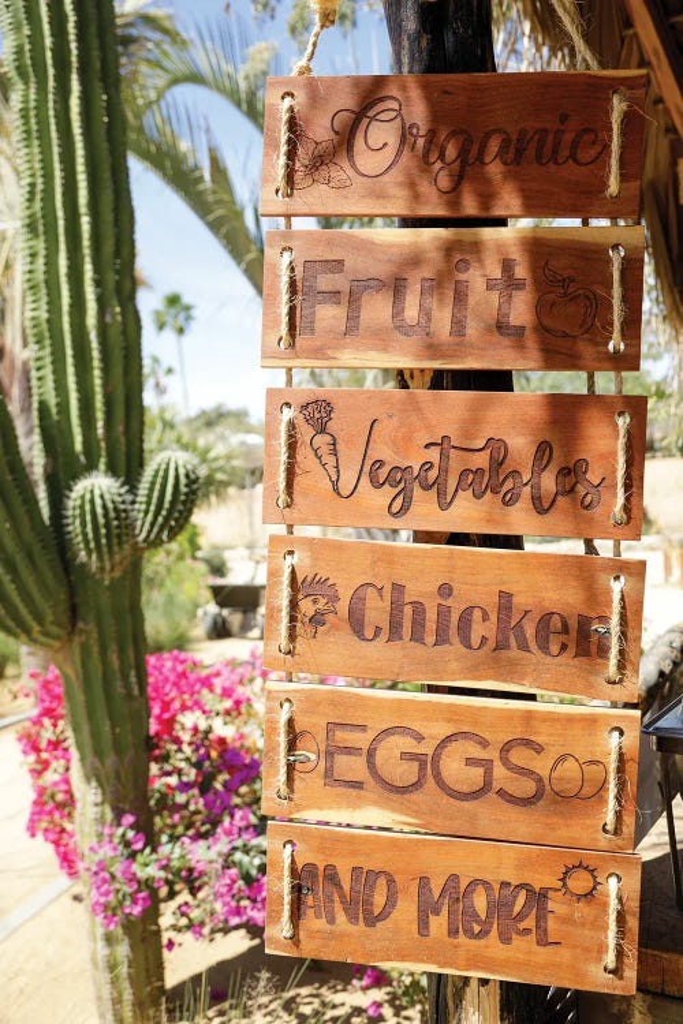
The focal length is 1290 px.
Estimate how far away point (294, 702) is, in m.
1.381
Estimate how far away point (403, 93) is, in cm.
136.7
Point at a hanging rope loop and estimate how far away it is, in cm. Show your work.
Pixel: (622, 468)
Edges: (619, 524), (622, 410)
Span in the image = sqrt((622 - 619)^2 + (524 - 410)^2) = 114 px
Physical span ≈ 11.7 cm
Distance from the camera = focal length * physical span / span in the image = 1290 * 11.7 / 114 = 132.4 cm
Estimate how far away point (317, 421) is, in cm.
137.7
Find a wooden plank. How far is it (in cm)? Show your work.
Pixel: (455, 145)
Edges: (264, 148), (641, 142)
Span in the image = sqrt((641 - 264)^2 + (148 - 142)^2) = 377 px
Physical span ≈ 39.9 cm
Distance from the camera = focal length * physical span / span in the image = 1290 * 39.9 / 377 = 136.5 cm
